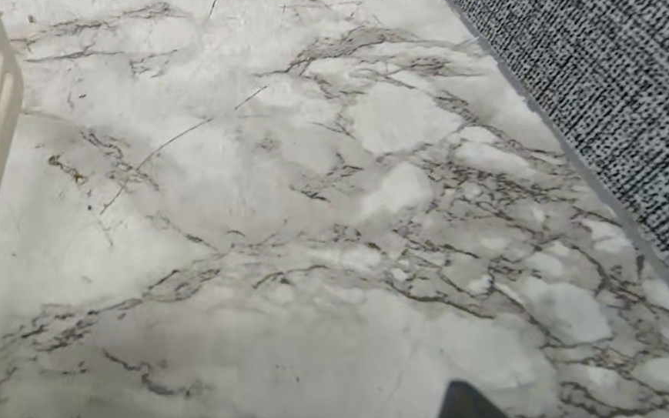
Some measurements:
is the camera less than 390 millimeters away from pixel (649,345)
yes
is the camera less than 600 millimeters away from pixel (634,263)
yes
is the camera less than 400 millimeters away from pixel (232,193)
yes
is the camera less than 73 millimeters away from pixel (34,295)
no
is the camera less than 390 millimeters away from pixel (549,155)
yes
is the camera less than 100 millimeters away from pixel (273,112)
no
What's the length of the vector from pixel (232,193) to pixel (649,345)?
Measured in 3D, the distance from pixel (232,193) to pixel (649,345) is 156 millimeters.
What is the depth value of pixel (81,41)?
Pixel (81,41) appears at a camera distance of 227 millimeters.
